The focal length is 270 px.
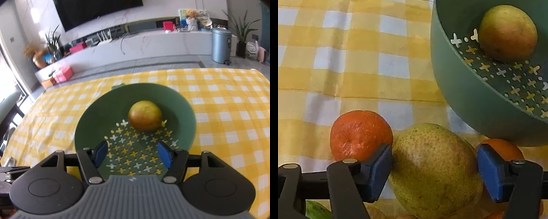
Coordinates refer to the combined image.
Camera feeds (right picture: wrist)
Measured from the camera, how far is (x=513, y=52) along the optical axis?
0.27m

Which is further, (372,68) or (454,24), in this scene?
(454,24)

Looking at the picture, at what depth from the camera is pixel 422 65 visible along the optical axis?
272 millimetres

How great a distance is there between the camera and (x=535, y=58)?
0.31 metres

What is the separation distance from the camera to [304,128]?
0.21 metres

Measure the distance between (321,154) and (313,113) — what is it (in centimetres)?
3.6

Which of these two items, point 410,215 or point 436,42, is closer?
point 410,215

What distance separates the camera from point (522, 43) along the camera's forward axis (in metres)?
0.26

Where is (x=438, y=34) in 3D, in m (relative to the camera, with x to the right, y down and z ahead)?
(0.018, -0.053, 0.185)

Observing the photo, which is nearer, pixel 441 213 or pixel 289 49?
pixel 441 213

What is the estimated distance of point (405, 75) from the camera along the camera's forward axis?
0.857ft

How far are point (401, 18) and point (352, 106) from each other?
129mm

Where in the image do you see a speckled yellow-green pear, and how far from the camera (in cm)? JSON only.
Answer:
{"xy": [435, 172], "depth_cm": 14.7}

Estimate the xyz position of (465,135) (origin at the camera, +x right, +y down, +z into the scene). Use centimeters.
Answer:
(4.7, 2.3, 24.1)

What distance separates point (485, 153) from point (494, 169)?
0.072ft

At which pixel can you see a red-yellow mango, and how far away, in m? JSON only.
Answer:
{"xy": [508, 32], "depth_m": 0.258}

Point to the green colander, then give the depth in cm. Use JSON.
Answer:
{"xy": [455, 17], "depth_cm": 27.1}

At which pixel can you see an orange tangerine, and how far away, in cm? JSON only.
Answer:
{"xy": [360, 139], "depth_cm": 16.7}

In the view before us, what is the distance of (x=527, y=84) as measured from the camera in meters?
0.30

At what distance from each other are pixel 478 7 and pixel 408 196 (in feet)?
0.72

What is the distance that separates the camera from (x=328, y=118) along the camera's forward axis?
21.9 cm
